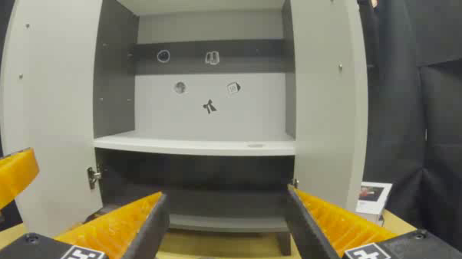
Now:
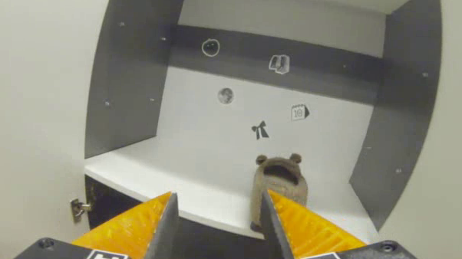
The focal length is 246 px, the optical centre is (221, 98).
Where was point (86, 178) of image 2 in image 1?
[96, 150]
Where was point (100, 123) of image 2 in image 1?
[100, 116]
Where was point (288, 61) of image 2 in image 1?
[218, 55]
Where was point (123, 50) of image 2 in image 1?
[107, 62]
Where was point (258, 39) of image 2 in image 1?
[194, 44]
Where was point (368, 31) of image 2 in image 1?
[270, 22]
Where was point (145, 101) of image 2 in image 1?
[125, 99]
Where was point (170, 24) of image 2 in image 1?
[132, 44]
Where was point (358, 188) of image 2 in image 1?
[290, 128]
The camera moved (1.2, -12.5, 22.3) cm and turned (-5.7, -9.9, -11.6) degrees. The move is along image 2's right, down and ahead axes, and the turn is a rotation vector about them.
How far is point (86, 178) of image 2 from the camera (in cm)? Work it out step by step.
Same point in image 1: (96, 150)
Lens distortion: too large to triangulate
Depth ≈ 35.3 cm
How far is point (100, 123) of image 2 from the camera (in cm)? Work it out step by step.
Same point in image 1: (100, 116)
Lens distortion: too large to triangulate
Depth ≈ 39.8 cm
